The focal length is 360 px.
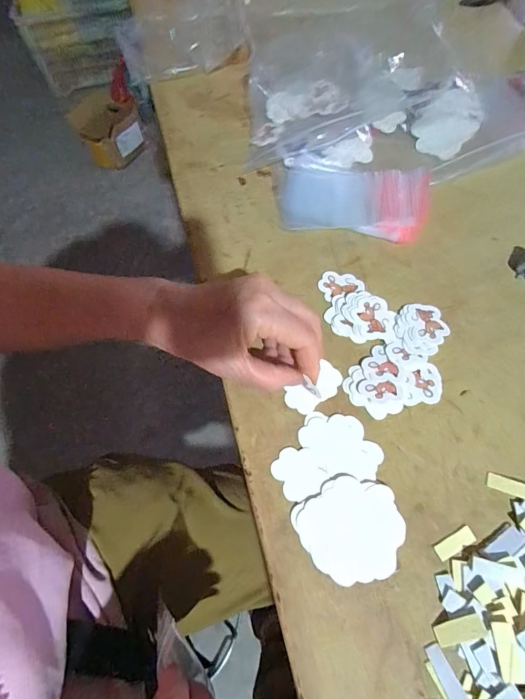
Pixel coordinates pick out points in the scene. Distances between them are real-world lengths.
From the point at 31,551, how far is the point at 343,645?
22.5 cm

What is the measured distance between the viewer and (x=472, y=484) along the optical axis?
0.838 feet

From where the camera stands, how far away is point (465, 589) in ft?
0.737

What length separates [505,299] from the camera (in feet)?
1.060

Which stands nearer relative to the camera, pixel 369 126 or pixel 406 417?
pixel 406 417

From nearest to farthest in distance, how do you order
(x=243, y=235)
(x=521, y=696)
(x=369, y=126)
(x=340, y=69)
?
(x=521, y=696), (x=243, y=235), (x=369, y=126), (x=340, y=69)

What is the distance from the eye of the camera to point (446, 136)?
0.415 m

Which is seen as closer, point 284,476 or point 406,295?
point 284,476

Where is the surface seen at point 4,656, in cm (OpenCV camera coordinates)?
(-15.6, 18.6, 22.2)

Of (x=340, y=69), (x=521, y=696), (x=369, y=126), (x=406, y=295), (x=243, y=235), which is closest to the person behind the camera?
(x=521, y=696)

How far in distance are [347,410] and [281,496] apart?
8.2cm

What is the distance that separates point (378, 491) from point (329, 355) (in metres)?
0.112

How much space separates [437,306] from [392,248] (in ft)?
0.245

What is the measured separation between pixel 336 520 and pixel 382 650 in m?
0.075

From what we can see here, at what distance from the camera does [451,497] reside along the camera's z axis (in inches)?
9.96

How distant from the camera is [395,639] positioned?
0.721 feet

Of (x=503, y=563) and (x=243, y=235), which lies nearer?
(x=503, y=563)

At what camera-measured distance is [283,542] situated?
0.245 m

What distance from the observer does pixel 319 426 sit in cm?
28.0

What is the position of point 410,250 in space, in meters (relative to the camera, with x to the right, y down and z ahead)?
(0.146, -0.098, 0.351)

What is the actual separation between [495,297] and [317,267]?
0.539 feet

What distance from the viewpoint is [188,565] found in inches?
13.82

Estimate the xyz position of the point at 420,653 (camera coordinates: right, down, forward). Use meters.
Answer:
(0.094, 0.181, 0.216)
